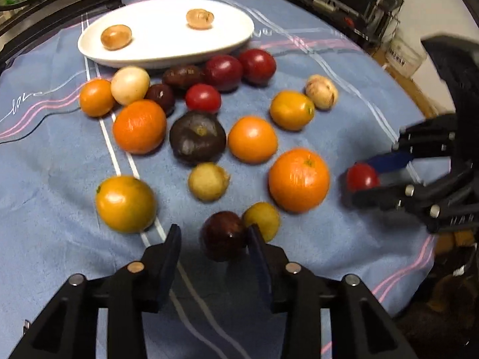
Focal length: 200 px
Prompt: Is the dark plum too wide relative to a 60 millimeters gripper opening? Answer in JSON.
Response: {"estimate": false}

Prompt: with the cherry tomato at pixel x=203, y=97 as reference, is the white oval plate at pixel x=166, y=37 up or down in the image
Answer in JSON.
Response: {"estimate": "up"}

Prompt: How does the dark plum compare with the white oval plate at pixel x=166, y=37 in distance from the camera? Answer farther or closer. Answer in JSON.
Response: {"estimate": "closer"}

Prompt: Moving the white oval plate at pixel x=166, y=37 so it sits at the cherry tomato at pixel x=203, y=97: farther from the camera, or closer to the camera? Answer in JSON.
Response: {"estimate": "closer"}

Prompt: On screen, relative to the dark plum, is the cherry tomato at pixel x=203, y=97 up or down? Answer in JSON.
Response: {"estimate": "up"}

Prompt: Say right or left: which way should the white oval plate at pixel x=166, y=37 move to be centred horizontally in this photo? Answer in JSON.
Response: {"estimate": "right"}

